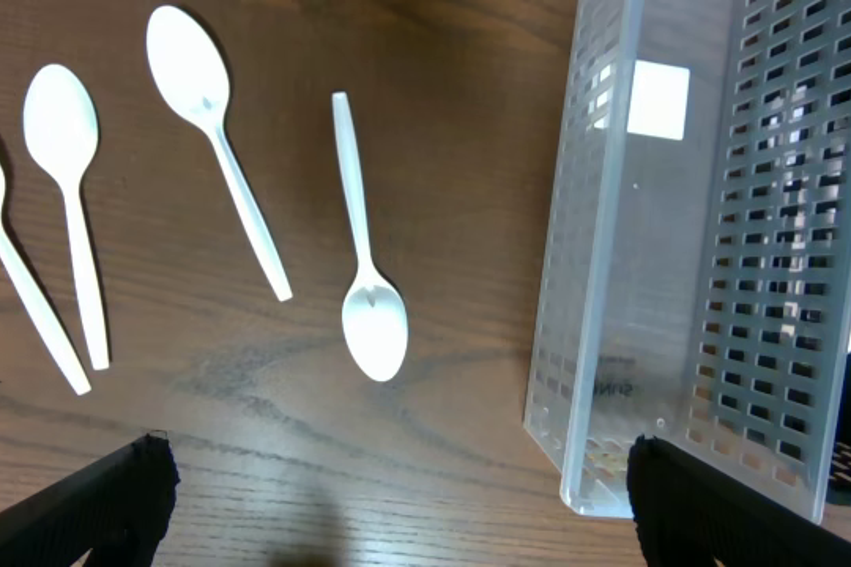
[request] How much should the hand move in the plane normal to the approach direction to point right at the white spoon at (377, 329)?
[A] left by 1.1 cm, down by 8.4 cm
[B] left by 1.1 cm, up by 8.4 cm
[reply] A
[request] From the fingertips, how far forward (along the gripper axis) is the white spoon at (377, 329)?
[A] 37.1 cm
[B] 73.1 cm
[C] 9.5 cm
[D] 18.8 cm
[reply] D
